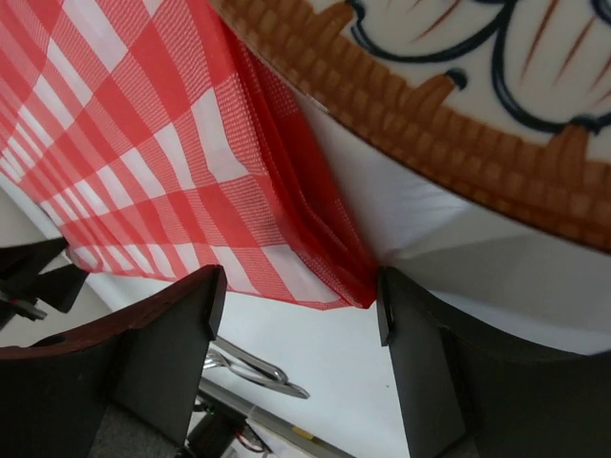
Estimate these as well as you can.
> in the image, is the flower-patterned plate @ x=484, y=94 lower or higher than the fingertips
The flower-patterned plate @ x=484, y=94 is higher in the image.
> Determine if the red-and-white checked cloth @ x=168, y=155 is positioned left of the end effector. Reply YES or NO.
YES
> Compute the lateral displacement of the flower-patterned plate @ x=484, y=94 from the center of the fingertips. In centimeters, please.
The lateral shift required before the jaws line up with the flower-patterned plate @ x=484, y=94 is 3.4 centimetres to the right.
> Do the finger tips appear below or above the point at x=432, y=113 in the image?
In the image, the finger tips are below the point at x=432, y=113.
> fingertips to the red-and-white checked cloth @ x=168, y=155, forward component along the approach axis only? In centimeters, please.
For the fingertips to be even with the red-and-white checked cloth @ x=168, y=155, the arm must advance 6.4 centimetres.
